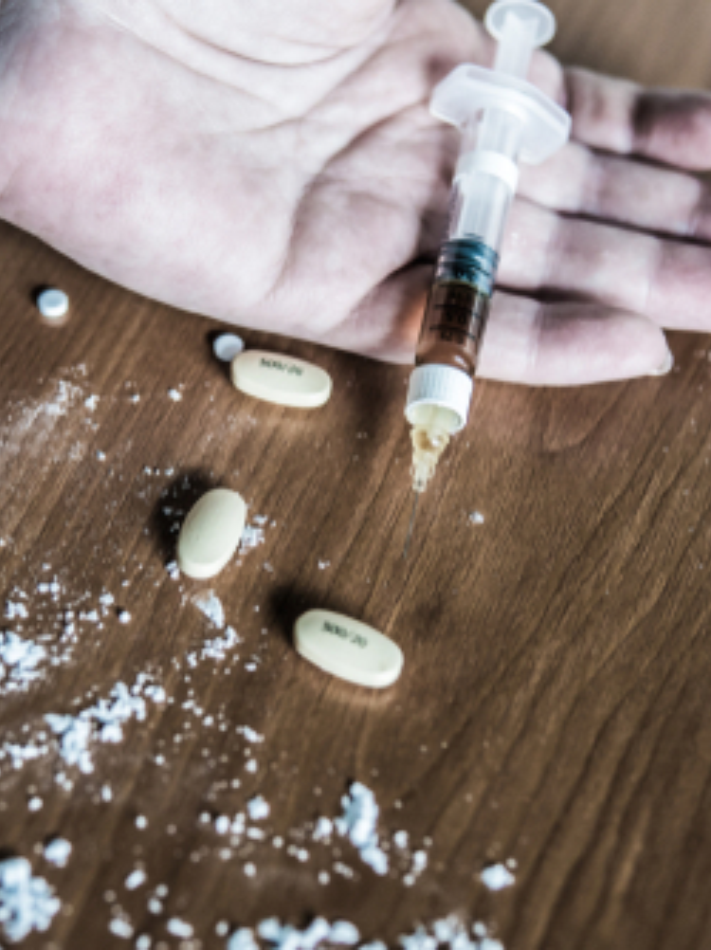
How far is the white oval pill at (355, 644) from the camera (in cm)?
32.3
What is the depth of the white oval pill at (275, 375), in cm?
35.4
